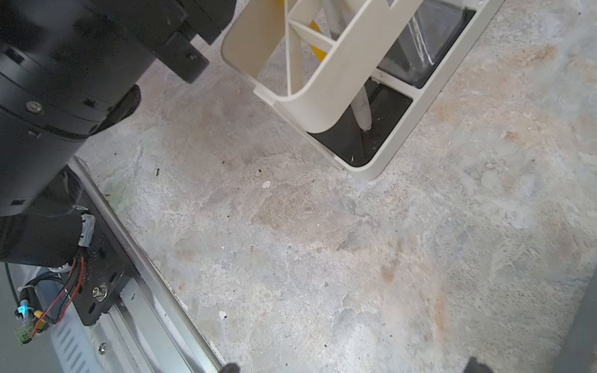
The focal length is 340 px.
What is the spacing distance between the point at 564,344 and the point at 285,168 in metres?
0.239

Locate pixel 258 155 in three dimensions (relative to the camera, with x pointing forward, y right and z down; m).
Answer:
(0.339, -0.036, -0.027)

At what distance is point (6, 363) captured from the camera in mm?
451

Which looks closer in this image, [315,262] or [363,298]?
[363,298]

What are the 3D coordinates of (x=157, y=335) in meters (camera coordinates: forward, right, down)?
(0.339, -0.127, 0.130)

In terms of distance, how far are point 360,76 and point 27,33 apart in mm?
146

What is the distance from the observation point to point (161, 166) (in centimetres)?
41.4

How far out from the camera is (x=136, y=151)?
1.473ft

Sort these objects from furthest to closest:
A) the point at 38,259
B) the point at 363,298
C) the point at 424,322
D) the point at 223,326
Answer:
the point at 38,259, the point at 223,326, the point at 363,298, the point at 424,322

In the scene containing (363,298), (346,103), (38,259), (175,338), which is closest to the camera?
(346,103)

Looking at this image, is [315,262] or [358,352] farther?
[315,262]

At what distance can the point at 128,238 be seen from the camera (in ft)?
1.330

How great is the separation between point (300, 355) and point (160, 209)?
0.734ft

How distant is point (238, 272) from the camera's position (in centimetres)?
31.0

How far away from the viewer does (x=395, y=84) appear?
25.3 cm

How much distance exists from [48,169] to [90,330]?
0.260 metres

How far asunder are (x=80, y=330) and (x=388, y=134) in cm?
37.4

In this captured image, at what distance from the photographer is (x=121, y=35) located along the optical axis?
0.539ft

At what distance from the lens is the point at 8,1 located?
157 millimetres

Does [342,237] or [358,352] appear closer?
[358,352]

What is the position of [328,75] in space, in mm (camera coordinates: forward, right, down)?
(172, 16, -53)

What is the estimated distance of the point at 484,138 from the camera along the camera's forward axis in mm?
223

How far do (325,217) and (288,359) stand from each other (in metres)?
0.104
